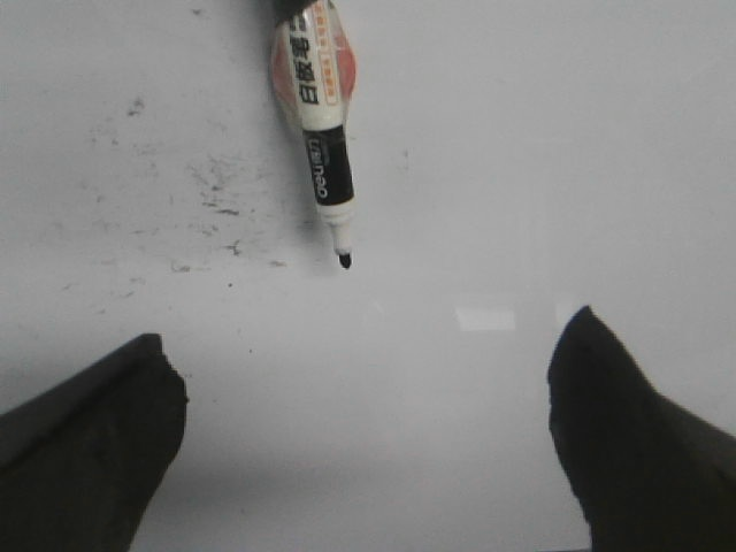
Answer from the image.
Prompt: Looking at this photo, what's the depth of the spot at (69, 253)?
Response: 0.231 metres

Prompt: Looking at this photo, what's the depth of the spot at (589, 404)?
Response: 0.092 metres

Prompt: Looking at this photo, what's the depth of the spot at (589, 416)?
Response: 0.091 metres

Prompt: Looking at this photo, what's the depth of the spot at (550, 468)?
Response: 0.323 metres

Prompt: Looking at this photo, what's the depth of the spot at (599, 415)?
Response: 0.088 metres

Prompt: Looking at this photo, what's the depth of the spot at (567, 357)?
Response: 0.099 metres

